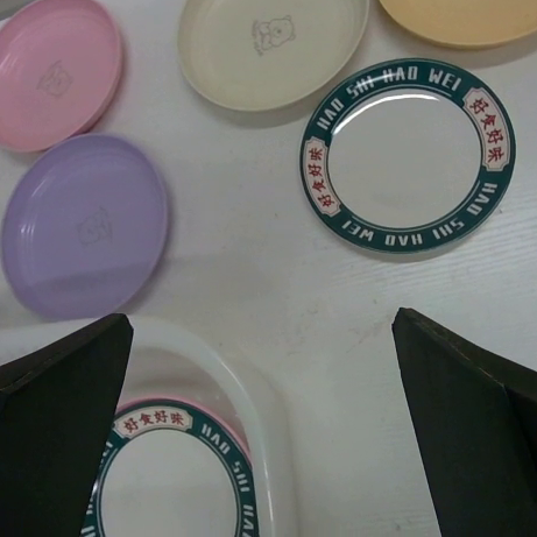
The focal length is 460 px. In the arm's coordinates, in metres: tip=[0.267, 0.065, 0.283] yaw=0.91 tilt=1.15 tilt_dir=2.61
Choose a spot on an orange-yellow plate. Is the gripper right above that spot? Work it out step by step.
Orange-yellow plate: at (473, 13)
Going straight down, the gripper lands at: (358, 357)
Gap right in the image: about 0.124 m
Gap up in the image: about 0.304 m
Image right, in the arm's axes = (cos(yaw), sin(yaw)) = (cos(0.91), sin(0.91)) = (0.614, 0.790)
Image up, in the arm's axes = (-sin(yaw), cos(yaw)) = (-0.790, 0.614)
Move = gap right * image right + gap up * image up = 0.124 * (0.614, 0.790) + 0.304 * (-0.790, 0.614) = (-0.164, 0.285) m
Target = tip + move = (0.267, 0.065) + (-0.164, 0.285) = (0.103, 0.350) m
Distance to move = sqrt((-0.164)^2 + 0.285^2) = 0.329 m
Lined up (within 0.02 m)? 0.329 >= 0.02, so no
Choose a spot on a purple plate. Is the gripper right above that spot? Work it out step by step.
Purple plate: at (86, 213)
Going straight down, the gripper lands at: (358, 357)
Gap right in the image: about -0.278 m
Gap up in the image: about 0.157 m
Image right, in the arm's axes = (cos(yaw), sin(yaw)) = (cos(0.91), sin(0.91)) = (0.614, 0.790)
Image up, in the arm's axes = (-sin(yaw), cos(yaw)) = (-0.790, 0.614)
Move = gap right * image right + gap up * image up = -0.278 * (0.614, 0.790) + 0.157 * (-0.790, 0.614) = (-0.295, -0.123) m
Target = tip + move = (0.267, 0.065) + (-0.295, -0.123) = (-0.028, -0.058) m
Distance to move = sqrt((-0.295)^2 + (-0.123)^2) = 0.320 m
Lined up (within 0.02 m)? 0.320 >= 0.02, so no
